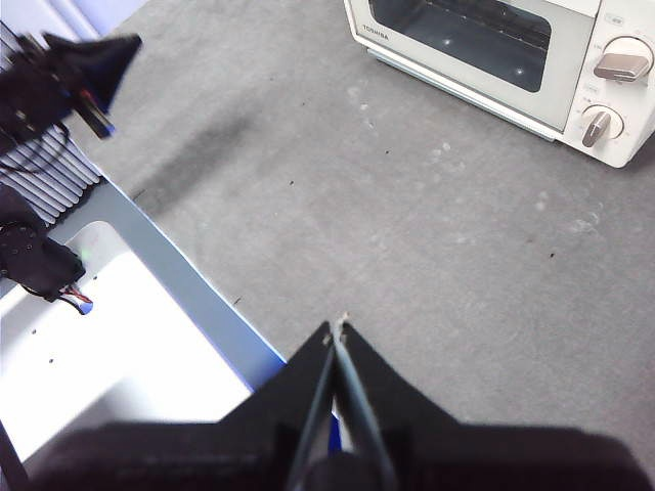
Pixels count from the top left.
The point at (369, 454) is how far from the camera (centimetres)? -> about 8 centimeters
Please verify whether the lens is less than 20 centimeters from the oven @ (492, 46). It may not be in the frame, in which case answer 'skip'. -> no
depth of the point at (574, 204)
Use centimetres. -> about 47 centimeters
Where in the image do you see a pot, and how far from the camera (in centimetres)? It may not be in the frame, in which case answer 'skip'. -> skip
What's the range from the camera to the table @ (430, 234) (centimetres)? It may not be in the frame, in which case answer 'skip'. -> about 49 centimeters
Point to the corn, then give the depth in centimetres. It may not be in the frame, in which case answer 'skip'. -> skip
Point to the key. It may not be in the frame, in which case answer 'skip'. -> skip
